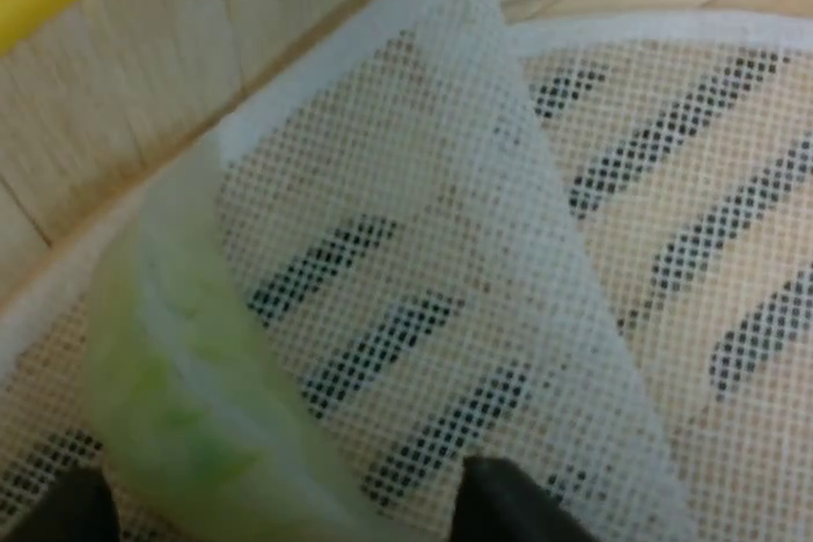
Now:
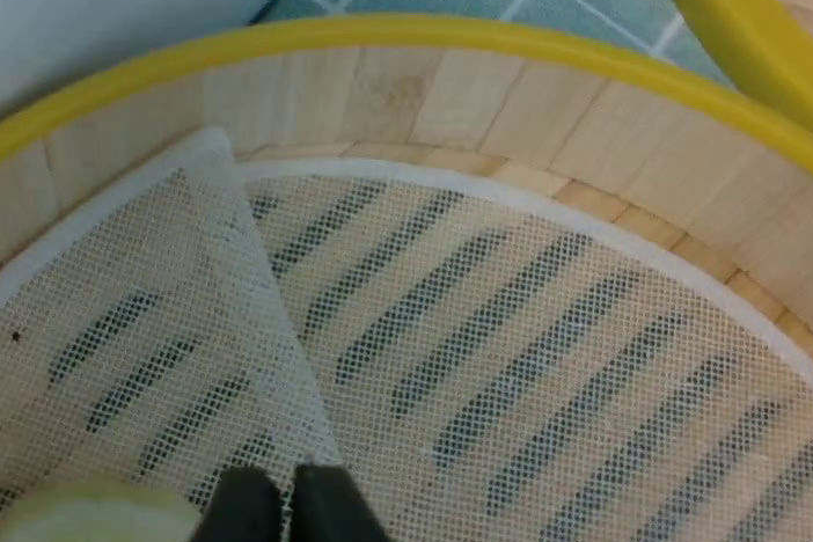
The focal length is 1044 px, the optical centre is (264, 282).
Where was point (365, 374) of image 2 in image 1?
[748, 395]
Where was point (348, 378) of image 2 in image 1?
[715, 400]
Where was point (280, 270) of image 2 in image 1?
[586, 205]
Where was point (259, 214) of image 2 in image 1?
[548, 110]
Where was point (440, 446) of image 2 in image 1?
out of view
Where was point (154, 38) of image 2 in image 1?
out of view
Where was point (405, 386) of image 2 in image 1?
out of view
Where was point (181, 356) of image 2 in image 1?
[409, 349]
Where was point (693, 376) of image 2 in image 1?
out of view
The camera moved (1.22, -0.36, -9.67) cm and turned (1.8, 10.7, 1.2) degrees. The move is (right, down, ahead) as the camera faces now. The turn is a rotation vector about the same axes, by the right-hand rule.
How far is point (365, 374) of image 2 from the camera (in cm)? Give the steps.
Same point in image 1: (748, 395)
Lens distortion: small
Without the rotation = (748, 395) rotated by (-1.8, -10.7, -1.2) degrees = (531, 412)
Disparity in x = 531 - 365 = 166 px
Pixels from centre = 531 - 264 = 267 px
Depth = (focal length · move right - pixels from centre · move ahead) / disparity = (1044 · 1.22 - 267 · (-9.67)) / 166 = (1273.68 - (-2581.89)) / 166 = 3855.57 / 166 = 23.2 cm
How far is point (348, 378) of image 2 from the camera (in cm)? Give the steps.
Same point in image 1: (715, 400)
Lens distortion: small
Without the rotation = (715, 400) rotated by (-1.8, -10.7, -1.2) degrees = (502, 418)
Disparity in x = 502 - 348 = 154 px
Pixels from centre = 502 - 264 = 238 px
Depth = (focal length · move right - pixels from centre · move ahead) / disparity = (1044 · 1.22 - 238 · (-9.67)) / 154 = (1273.68 - (-2301.46)) / 154 = 3575.14 / 154 = 23.2 cm
